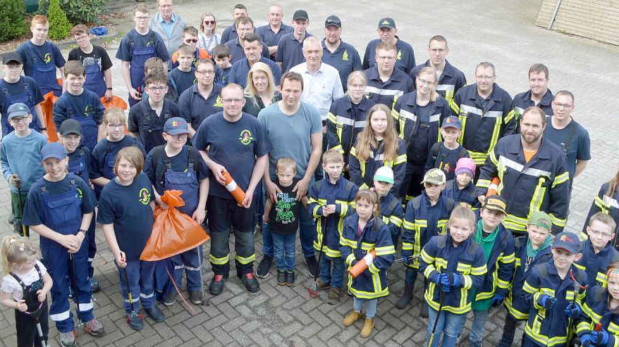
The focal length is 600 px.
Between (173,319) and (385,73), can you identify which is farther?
(385,73)

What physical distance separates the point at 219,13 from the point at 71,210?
12.4 m

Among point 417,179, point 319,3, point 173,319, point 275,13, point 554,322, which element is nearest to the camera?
point 554,322

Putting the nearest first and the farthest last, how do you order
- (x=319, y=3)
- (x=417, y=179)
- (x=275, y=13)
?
(x=417, y=179)
(x=275, y=13)
(x=319, y=3)

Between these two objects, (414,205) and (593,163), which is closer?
(414,205)

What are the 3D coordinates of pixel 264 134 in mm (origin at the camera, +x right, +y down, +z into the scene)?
(-458, -391, 6077)

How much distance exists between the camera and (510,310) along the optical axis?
18.0ft

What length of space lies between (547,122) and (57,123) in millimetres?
5385

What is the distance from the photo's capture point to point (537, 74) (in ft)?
22.2

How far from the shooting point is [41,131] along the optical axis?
7.65m

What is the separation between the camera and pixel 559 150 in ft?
19.0

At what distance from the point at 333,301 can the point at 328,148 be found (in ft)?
5.75

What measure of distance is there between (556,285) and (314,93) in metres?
3.60

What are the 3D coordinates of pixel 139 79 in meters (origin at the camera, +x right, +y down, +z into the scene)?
(-2.45, -1.35, 8.73)

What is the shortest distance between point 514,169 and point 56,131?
5558 mm

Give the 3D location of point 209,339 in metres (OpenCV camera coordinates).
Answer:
(-0.93, 1.56, 5.67)

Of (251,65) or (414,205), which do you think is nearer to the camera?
(414,205)

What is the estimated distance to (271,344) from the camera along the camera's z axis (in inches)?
222

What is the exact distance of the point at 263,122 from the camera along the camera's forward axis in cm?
638

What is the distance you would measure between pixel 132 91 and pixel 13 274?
411 centimetres

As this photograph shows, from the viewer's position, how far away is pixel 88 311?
5.59 m

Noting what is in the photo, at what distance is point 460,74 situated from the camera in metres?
7.55

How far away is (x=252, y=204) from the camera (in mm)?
6307
